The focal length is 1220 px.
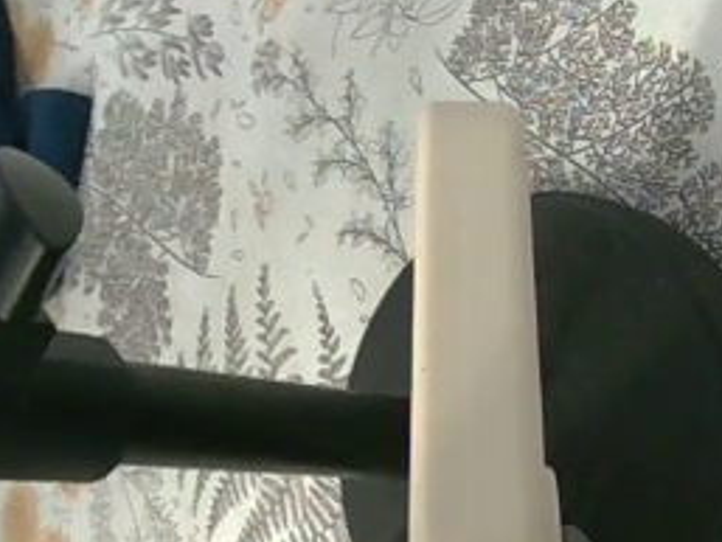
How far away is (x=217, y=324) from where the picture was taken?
40.8cm

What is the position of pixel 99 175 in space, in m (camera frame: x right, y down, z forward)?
(-0.099, -0.035, 0.491)

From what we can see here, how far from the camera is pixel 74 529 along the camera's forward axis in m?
0.479

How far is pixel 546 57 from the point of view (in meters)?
0.296

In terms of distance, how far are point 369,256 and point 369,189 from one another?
1.9 cm

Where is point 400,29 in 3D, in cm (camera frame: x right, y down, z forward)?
(1.2, -6.6, 34.5)

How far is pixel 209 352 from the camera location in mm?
410

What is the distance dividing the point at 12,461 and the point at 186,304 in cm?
24.7

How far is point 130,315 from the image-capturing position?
45.9 cm

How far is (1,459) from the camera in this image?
178 millimetres

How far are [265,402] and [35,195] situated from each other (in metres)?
0.049

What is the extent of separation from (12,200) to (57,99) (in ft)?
1.202

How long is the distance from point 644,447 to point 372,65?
0.534 ft

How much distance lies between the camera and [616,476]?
22.8cm

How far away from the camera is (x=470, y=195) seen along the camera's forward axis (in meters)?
0.128

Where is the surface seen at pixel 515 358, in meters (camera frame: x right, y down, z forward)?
(0.015, 0.008, 0.114)

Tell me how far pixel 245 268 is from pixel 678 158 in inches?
6.86

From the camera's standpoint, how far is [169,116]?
45.0cm
